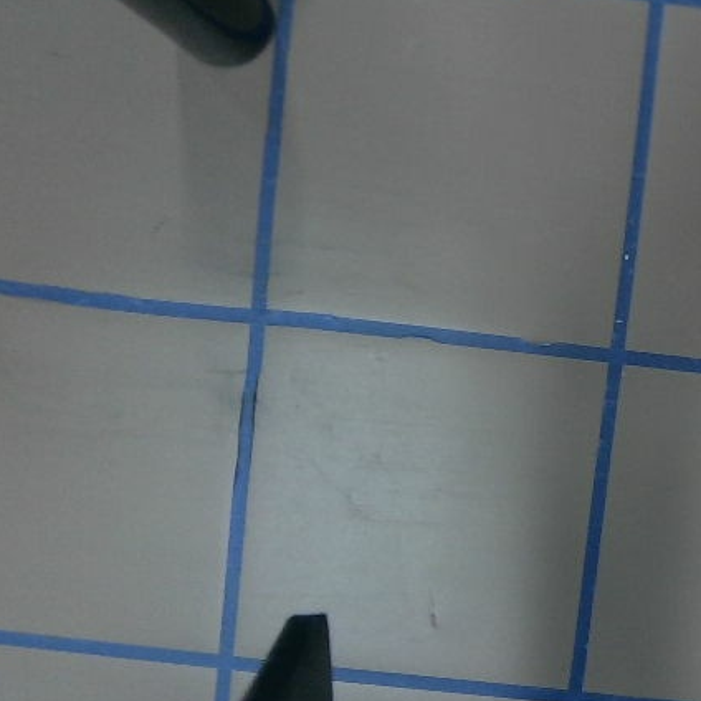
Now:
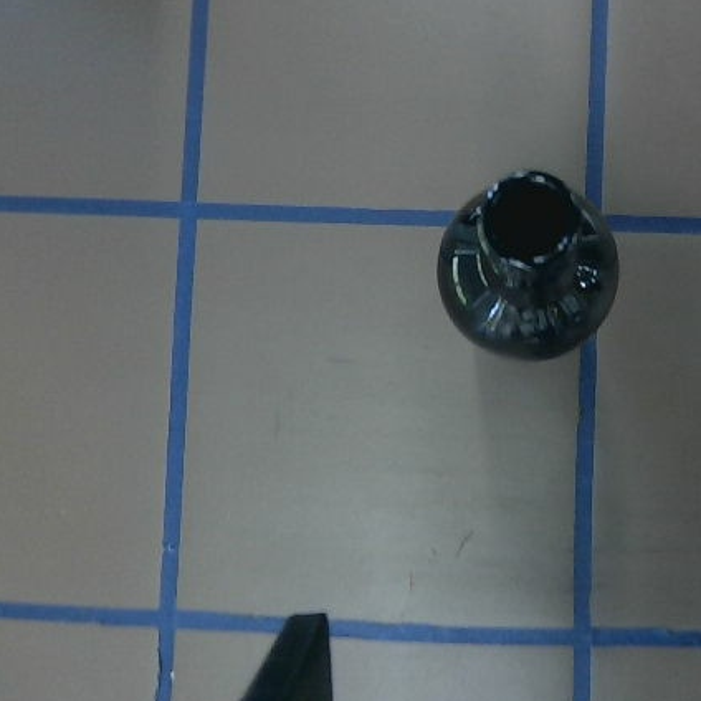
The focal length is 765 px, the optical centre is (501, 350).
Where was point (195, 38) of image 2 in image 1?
out of view
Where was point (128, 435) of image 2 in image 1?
out of view
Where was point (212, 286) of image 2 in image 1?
out of view
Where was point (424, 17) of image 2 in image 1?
out of view
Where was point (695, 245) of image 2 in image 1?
out of view
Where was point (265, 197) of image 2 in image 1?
out of view
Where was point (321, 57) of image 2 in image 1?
out of view
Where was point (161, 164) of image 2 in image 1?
out of view
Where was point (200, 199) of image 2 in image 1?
out of view
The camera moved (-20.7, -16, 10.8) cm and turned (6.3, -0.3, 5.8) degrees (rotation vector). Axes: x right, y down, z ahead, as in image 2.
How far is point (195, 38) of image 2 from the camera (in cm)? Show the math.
In image 1: out of view, so can't triangulate
Estimated depth ~ 41.6 cm
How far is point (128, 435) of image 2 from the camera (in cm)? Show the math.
In image 1: out of view, so can't triangulate
Estimated depth ~ 40.5 cm
